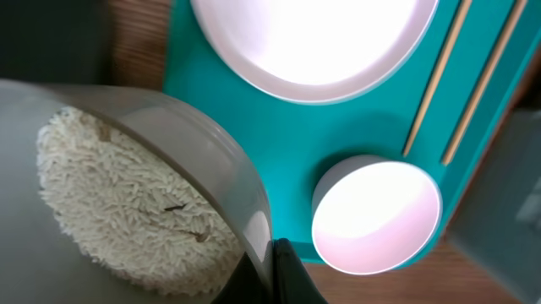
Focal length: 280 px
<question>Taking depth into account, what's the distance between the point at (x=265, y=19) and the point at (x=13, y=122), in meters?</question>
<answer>0.176 meters.</answer>
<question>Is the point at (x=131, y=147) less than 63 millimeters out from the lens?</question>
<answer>No.</answer>
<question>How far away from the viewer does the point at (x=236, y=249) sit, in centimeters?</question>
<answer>11.6 centimeters.</answer>
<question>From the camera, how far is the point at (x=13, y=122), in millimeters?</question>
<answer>98 millimeters.</answer>
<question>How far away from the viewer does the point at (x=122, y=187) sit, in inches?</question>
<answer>4.5 inches.</answer>
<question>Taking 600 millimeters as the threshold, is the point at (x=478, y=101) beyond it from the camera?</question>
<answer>No.</answer>
